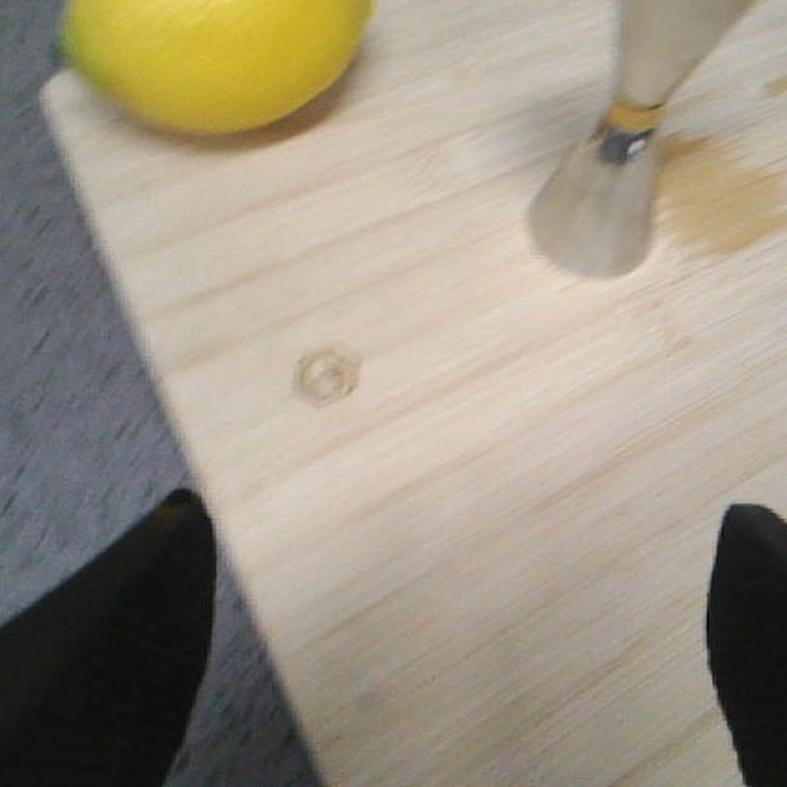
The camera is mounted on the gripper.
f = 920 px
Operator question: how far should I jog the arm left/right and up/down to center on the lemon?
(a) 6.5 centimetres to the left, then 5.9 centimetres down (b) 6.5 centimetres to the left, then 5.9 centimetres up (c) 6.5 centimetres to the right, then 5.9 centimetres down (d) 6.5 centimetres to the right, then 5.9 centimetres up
(b)
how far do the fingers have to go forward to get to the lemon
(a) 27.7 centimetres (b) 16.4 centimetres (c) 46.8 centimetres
(b)
